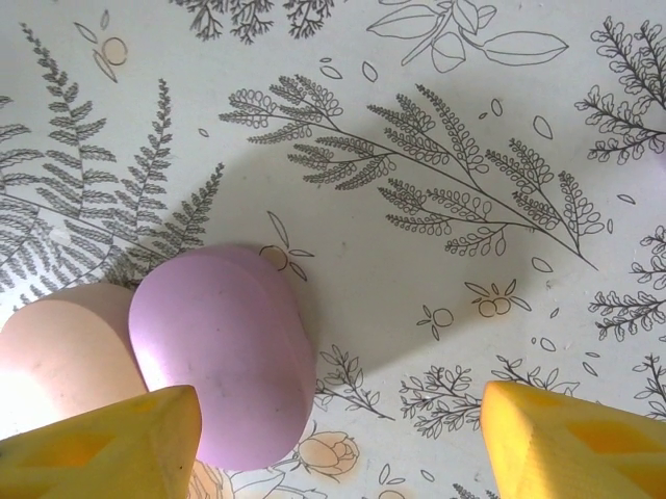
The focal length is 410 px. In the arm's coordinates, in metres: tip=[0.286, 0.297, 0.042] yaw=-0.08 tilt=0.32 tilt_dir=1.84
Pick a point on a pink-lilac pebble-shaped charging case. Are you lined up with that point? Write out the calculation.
Pink-lilac pebble-shaped charging case: at (224, 353)
Where the gripper would land: (350, 353)
Gap right in the image ≈ -0.030 m
Gap up in the image ≈ 0.009 m
Image right, in the arm's axes = (cos(yaw), sin(yaw)) = (cos(-0.08), sin(-0.08)) = (0.997, -0.080)
Image up, in the arm's axes = (-sin(yaw), cos(yaw)) = (0.080, 0.997)
Move = gap right · image right + gap up · image up = -0.030 · (0.997, -0.080) + 0.009 · (0.080, 0.997) = (-0.029, 0.011) m
Target = tip + move = (0.286, 0.297) + (-0.029, 0.011) = (0.257, 0.308) m
Length of the move = √((-0.029)² + 0.011²) = 0.031 m
Lined up (within 0.02 m)? 0.031 ≥ 0.02, so no
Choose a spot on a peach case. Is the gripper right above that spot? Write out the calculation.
Peach case: at (62, 353)
Where the gripper would land: (350, 353)
Gap right in the image ≈ -0.073 m
Gap up in the image ≈ 0.007 m
Image right, in the arm's axes = (cos(yaw), sin(yaw)) = (cos(-0.08), sin(-0.08)) = (0.997, -0.080)
Image up, in the arm's axes = (-sin(yaw), cos(yaw)) = (0.080, 0.997)
Move = gap right · image right + gap up · image up = -0.073 · (0.997, -0.080) + 0.007 · (0.080, 0.997) = (-0.072, 0.013) m
Target = tip + move = (0.286, 0.297) + (-0.072, 0.013) = (0.214, 0.310) m
Length of the move = √((-0.072)² + 0.013²) = 0.073 m
Lined up (within 0.02 m)? 0.073 ≥ 0.02, so no
